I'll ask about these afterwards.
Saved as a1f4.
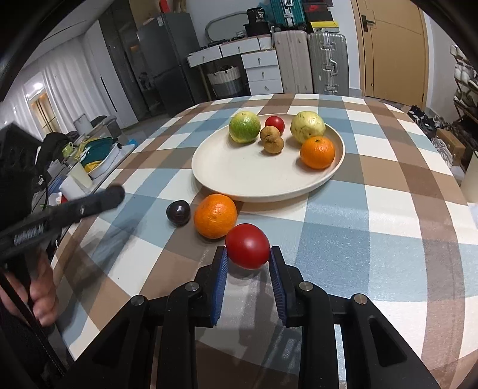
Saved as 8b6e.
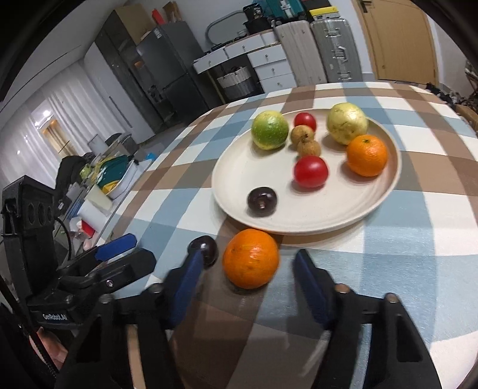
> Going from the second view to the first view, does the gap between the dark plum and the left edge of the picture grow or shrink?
shrink
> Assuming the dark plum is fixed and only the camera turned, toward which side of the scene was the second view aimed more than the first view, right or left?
left
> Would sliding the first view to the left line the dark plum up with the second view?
no
